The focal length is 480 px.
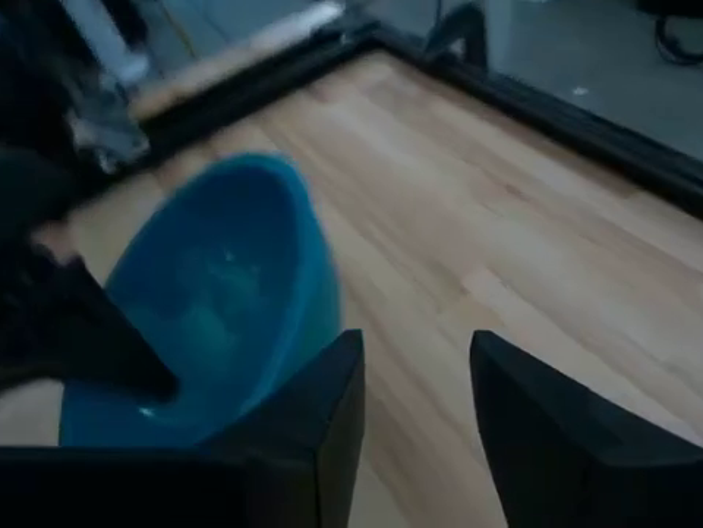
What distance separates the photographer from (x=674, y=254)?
0.30m

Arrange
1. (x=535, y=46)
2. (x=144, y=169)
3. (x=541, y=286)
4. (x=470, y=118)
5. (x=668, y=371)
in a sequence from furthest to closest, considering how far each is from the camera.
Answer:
(x=535, y=46)
(x=144, y=169)
(x=470, y=118)
(x=541, y=286)
(x=668, y=371)

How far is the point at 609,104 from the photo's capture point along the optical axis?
1.62 meters

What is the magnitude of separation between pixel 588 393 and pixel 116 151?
20.33 inches

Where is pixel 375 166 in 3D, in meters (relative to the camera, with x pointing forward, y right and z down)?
(0.431, 0.022, -0.088)

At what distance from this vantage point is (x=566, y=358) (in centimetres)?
27.4

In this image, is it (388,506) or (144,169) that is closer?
(388,506)

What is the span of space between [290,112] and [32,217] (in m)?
0.39

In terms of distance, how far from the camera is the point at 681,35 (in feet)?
5.65

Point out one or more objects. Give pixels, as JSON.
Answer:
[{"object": "blue bowl", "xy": [213, 316]}]

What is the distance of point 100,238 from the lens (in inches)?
17.97

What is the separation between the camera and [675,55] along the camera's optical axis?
1.70 metres

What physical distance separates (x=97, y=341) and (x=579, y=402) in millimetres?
217

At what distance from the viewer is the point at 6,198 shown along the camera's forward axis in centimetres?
16.4

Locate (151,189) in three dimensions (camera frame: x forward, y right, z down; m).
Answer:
(0.490, -0.203, -0.075)

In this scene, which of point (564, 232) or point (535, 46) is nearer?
point (564, 232)

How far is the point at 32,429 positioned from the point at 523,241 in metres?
0.37

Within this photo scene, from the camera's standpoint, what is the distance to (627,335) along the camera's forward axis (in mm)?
274
